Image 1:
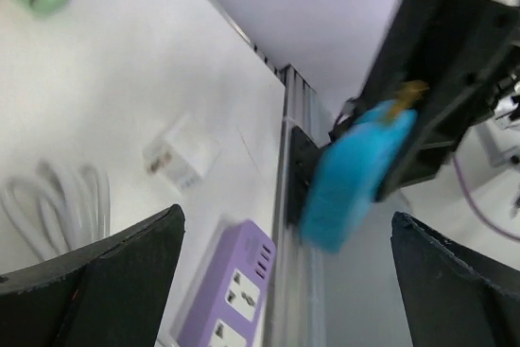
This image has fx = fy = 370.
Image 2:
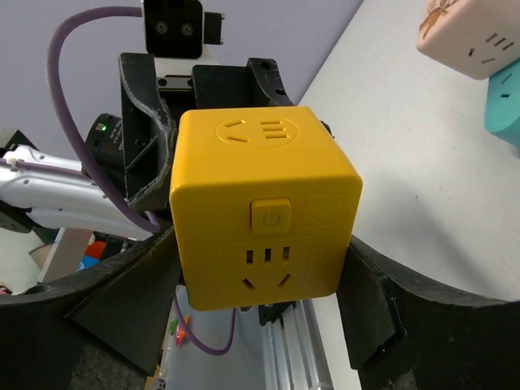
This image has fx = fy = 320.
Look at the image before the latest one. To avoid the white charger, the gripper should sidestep right.
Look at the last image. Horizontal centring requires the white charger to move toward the left.
